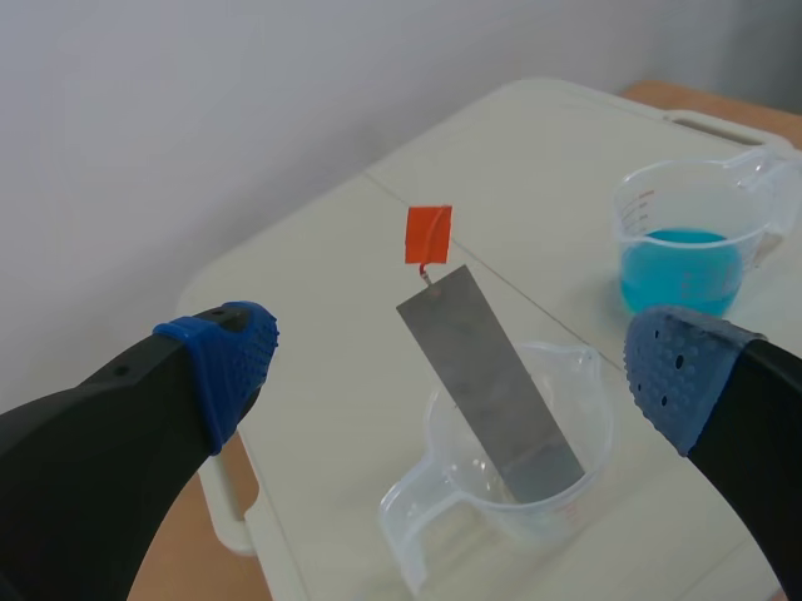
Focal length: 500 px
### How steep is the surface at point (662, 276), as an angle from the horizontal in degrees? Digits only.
87

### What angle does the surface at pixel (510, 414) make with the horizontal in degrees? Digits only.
54

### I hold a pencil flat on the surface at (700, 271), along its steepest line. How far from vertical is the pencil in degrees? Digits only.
2

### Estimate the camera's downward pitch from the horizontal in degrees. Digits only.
44

